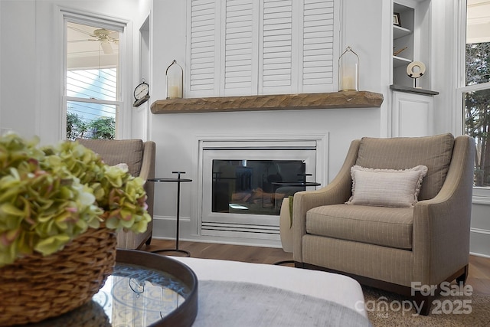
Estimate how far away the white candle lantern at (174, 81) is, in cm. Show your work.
Edge pixels: (174, 59), (174, 98)
Real span ~ 36.7 cm
Span in pixels = 98 - 59 = 39 px
Focal length ~ 380 px
Distance from the camera = focal length * real span / span in pixels = 380 * 36.7 / 39 = 357.6 cm
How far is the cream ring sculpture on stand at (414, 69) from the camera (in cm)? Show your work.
Edge pixels: (406, 69), (425, 69)
Real span ~ 19.6 cm
Span in pixels = 425 - 406 = 19 px
Distance from the camera = focal length * real span / span in pixels = 380 * 19.6 / 19 = 392.0 cm
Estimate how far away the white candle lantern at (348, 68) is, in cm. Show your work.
Edge pixels: (348, 46), (348, 91)
Real span ~ 36.9 cm
Span in pixels = 91 - 46 = 45 px
Distance from the camera = focal length * real span / span in pixels = 380 * 36.9 / 45 = 311.6 cm
